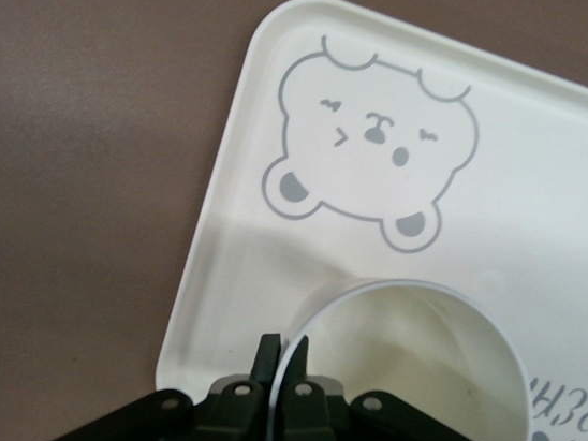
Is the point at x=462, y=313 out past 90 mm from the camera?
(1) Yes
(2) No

(1)

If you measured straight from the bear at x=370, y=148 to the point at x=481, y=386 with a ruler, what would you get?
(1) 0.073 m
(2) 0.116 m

(2)

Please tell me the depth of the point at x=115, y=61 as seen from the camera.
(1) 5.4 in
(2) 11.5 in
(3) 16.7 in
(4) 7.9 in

(4)

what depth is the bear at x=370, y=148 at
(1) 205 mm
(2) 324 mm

(1)

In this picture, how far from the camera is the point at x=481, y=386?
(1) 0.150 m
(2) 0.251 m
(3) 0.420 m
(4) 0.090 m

(1)

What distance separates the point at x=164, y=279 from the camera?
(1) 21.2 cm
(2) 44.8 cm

(1)

